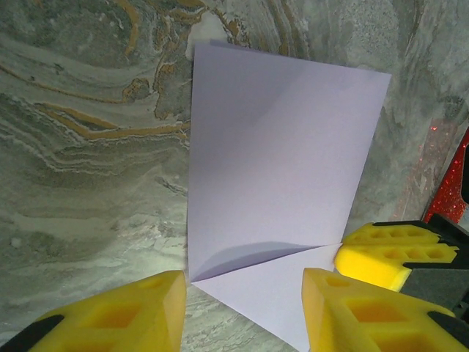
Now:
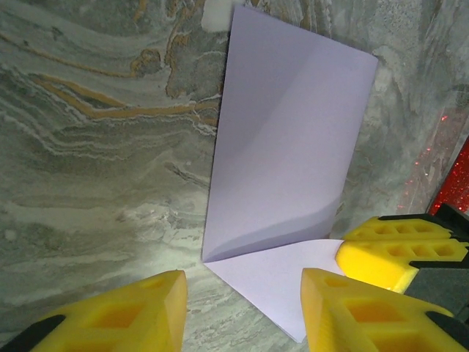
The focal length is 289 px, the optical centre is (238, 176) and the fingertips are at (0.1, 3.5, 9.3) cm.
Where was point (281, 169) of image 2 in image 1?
[267, 181]
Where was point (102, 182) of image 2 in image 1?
[97, 195]
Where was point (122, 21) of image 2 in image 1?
[114, 56]
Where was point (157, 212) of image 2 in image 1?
[149, 221]
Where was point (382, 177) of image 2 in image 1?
[370, 187]
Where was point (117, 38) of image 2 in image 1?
[110, 70]
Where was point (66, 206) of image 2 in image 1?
[65, 216]
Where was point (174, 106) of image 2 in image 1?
[162, 126]
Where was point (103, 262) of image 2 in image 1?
[99, 267]
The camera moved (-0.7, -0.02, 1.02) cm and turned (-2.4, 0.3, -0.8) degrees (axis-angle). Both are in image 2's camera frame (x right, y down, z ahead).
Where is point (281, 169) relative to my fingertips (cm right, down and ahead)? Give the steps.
Match in image 1: (267, 181)
Lens distortion: small
Without the rotation = (267, 181) rotated by (2.4, -0.3, 0.8) degrees = (265, 169)
Shift in x = 265 - 281 = -16 px
Pixels from centre = 265 - 238 = 27 px
Depth = (focal length × move right - pixels from centre × move ahead) / shift = (289 × (-0.7) - 27 × 1.02) / (-16) = (-202.3 - 27.54) / (-16) = -229.84 / (-16) = 14.4 cm
Right of the camera = (x - centre x) × depth / focal length = (281 - 238) × 14.4 / 289 = 2.1 cm
Down from the camera = (y - centre y) × depth / focal length = (169 - 176) × 14.4 / 289 = -0.3 cm
From the fingertips = (right, down, depth) - fingertips = (2.1, -0.3, 14.4) - (0.1, 3.5, 9.3) = (2.0, -3.8, 5.1) cm
Between the fingers? no
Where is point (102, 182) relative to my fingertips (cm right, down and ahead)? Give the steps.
Match in image 1: (97, 195)
Lens distortion: small
Without the rotation = (97, 195) rotated by (2.4, -0.3, 0.8) degrees = (95, 181)
Shift in x = 95 - 102 = -7 px, too small to triangulate
Estimated depth ≈ 8.3 cm
Right of the camera = (x - centre x) × depth / focal length = (102 - 238) × 8.3 / 289 = -3.9 cm
Down from the camera = (y - centre y) × depth / focal length = (182 - 176) × 8.3 / 289 = 0.2 cm
From the fingertips = (right, down, depth) - fingertips = (-3.9, 0.2, 8.3) - (0.1, 3.5, 9.3) = (-4.0, -3.3, -1.0) cm
Between the fingers? no
